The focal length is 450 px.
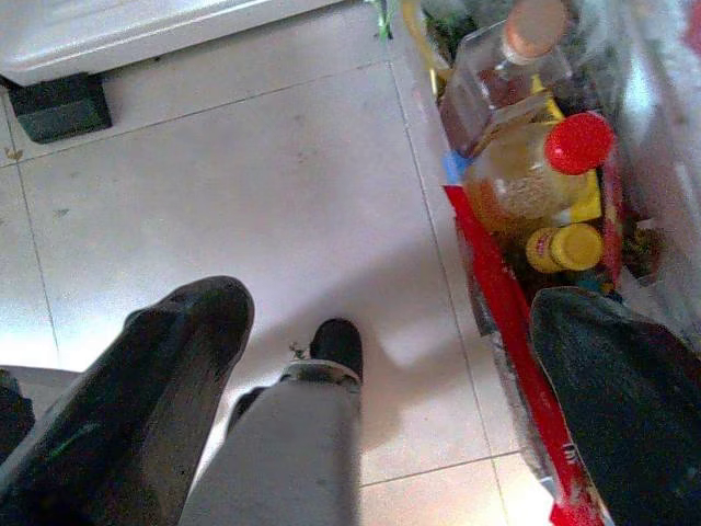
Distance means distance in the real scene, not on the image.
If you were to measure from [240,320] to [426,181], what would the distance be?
564 mm

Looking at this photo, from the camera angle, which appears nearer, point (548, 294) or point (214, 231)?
point (548, 294)

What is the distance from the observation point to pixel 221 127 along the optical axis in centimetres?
64.4

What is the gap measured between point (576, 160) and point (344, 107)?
43.2 cm

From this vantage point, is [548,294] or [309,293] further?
[309,293]

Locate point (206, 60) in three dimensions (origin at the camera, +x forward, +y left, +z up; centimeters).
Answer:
(64.3, 21.3, 28.9)

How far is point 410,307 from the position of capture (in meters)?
0.634

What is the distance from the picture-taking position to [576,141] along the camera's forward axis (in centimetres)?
25.6

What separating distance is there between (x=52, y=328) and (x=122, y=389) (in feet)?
2.403

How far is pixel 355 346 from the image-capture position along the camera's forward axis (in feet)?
1.991

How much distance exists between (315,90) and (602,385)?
62.9 cm

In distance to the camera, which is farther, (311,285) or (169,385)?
(311,285)

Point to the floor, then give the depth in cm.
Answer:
[273,163], 64.2 cm

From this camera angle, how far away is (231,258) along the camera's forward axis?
2.113 feet

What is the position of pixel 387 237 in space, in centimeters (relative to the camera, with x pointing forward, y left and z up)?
(63.4, -5.1, 3.0)

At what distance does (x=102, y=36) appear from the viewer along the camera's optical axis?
57.1 cm

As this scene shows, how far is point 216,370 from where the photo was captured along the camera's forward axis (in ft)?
0.277

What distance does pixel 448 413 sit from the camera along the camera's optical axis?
2.080ft
